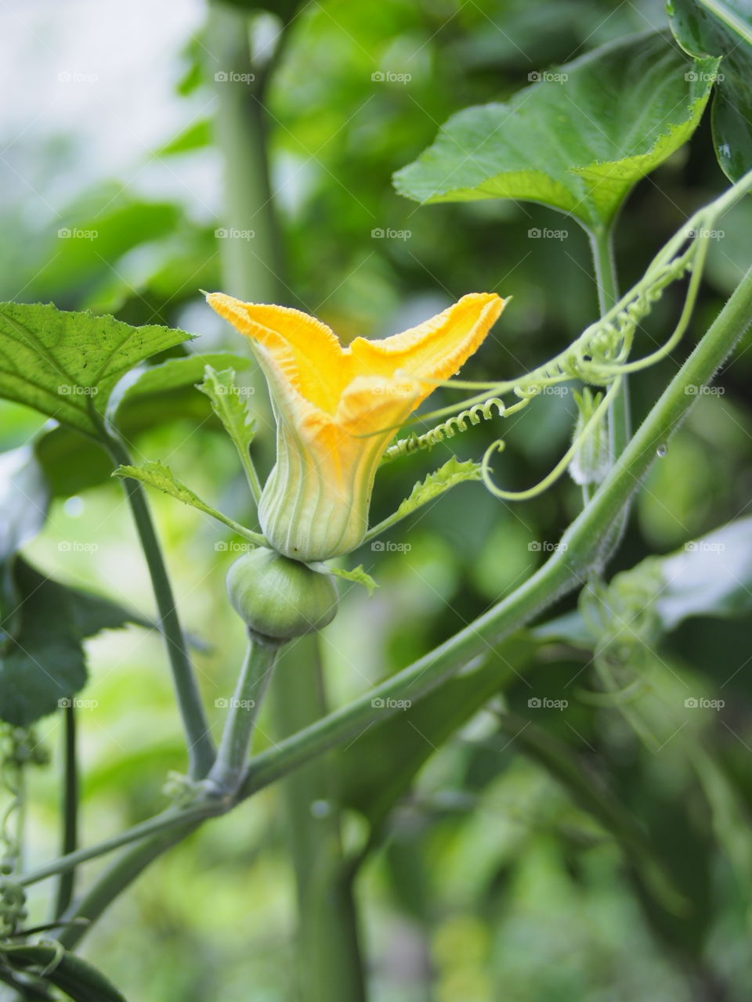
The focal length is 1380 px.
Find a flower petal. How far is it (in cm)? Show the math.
Position in the image: (432, 343)
Opposite edges: (360, 373), (504, 304)
Span in pixels = sqrt((504 - 360)**2 + (373 - 304)**2) = 160 px
True span ~ 4.2 cm
Depth = focal length * true span / span in pixels = 1380 * 4.2 / 160 = 36.2 cm
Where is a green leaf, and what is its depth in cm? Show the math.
Position in the image: (569, 132)
Opposite edges: (401, 192), (711, 81)
Span in pixels = sqrt((711 - 401)**2 + (192 - 81)**2) = 329 px
True span ~ 10.8 cm
Depth = focal length * true span / span in pixels = 1380 * 10.8 / 329 = 45.3 cm
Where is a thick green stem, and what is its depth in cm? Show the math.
Position in the image: (167, 618)
Opposite edges: (115, 435), (206, 772)
Span in pixels = sqrt((206 - 115)**2 + (772 - 435)**2) = 349 px
True span ~ 10.9 cm
Depth = focal length * true span / span in pixels = 1380 * 10.9 / 349 = 43.1 cm
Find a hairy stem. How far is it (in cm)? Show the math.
Position in the image: (604, 306)
Opposite edges: (601, 232), (622, 452)
Span in pixels = sqrt((622 - 601)**2 + (452 - 232)**2) = 221 px
True span ~ 7.0 cm
Depth = focal length * true span / span in pixels = 1380 * 7.0 / 221 = 43.7 cm
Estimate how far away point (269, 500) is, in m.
0.374
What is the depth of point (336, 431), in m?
0.359
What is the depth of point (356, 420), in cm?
35.6
